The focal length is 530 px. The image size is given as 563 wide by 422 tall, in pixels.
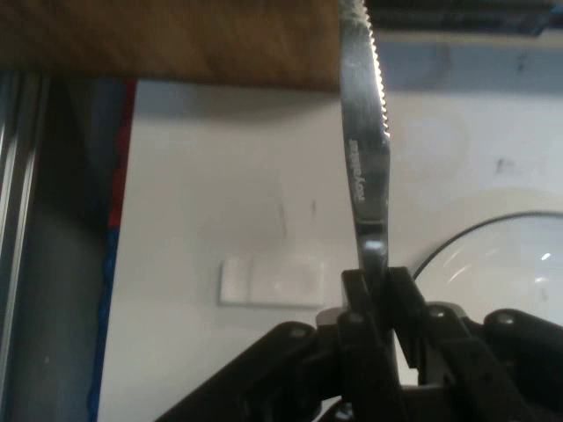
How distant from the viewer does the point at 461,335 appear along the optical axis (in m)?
0.12

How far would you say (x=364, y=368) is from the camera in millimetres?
108

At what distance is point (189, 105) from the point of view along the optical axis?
1.325 ft

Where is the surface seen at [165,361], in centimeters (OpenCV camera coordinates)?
(-8.2, 10.6, 37.5)

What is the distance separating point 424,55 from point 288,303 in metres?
0.20

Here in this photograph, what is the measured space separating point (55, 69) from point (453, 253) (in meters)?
0.32

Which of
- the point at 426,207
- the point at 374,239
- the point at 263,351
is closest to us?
the point at 263,351

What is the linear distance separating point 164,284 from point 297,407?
0.28 meters

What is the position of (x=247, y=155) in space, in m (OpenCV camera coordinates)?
(-0.025, -0.041, 0.391)

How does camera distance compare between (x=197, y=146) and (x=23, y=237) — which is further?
(x=23, y=237)

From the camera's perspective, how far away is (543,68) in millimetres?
368

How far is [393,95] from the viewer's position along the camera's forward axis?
381 millimetres

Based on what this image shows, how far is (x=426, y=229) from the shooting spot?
1.190ft

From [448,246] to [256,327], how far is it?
140 millimetres

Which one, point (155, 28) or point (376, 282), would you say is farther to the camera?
point (155, 28)

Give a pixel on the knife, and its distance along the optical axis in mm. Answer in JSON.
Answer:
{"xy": [362, 166], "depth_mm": 171}

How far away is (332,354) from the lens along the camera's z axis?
0.432 feet

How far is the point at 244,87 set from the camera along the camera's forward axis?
0.40 metres
